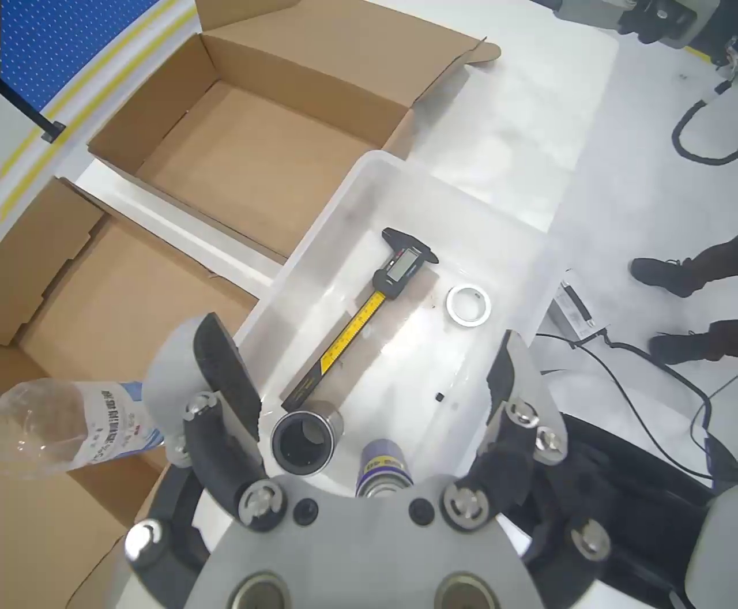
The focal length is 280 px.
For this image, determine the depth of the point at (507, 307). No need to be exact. The point at (507, 307) is at a depth of 31 cm.
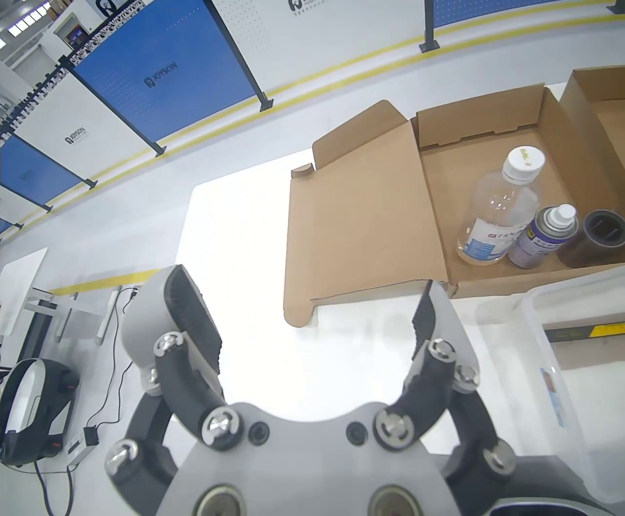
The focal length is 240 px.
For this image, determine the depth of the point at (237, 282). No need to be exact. The point at (237, 282) is at a depth of 49 cm.
